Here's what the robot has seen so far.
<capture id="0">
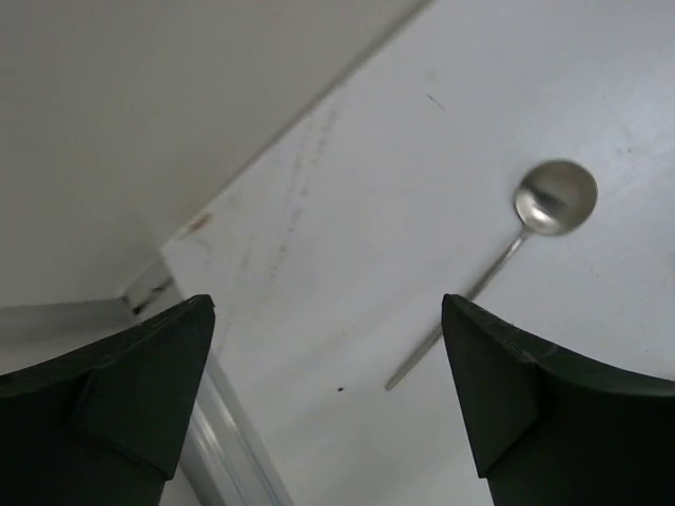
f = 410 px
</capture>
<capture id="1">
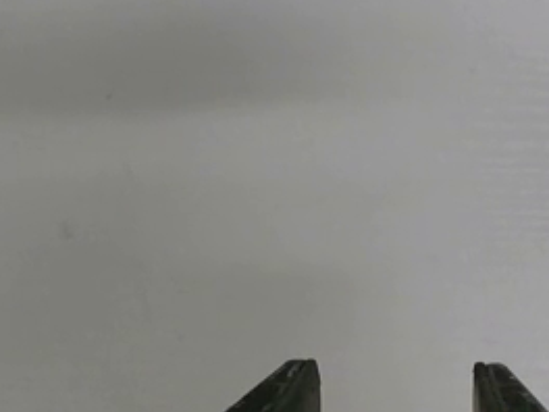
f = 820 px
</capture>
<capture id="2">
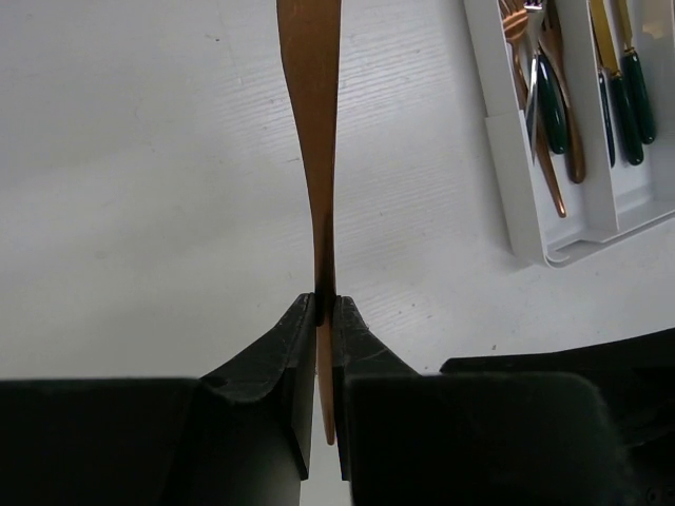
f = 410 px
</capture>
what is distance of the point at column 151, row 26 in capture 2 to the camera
26.4 cm
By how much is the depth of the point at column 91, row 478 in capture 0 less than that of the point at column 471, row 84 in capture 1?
13.6 cm
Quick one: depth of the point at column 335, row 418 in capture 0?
34.2 cm
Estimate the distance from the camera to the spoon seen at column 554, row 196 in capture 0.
28.7 cm
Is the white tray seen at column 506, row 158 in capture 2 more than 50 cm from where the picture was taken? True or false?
false
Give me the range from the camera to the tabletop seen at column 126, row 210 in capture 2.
28.3 cm
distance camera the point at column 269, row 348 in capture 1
24.5 cm
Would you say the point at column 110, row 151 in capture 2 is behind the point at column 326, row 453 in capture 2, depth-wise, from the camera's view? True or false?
false
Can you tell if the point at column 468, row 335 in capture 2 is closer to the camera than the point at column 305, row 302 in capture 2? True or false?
false
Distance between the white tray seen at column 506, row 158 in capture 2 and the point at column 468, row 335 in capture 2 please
16.0 cm
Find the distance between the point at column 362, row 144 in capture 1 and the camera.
22.4 cm
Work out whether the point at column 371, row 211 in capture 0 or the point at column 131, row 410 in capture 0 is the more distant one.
the point at column 371, row 211 in capture 0
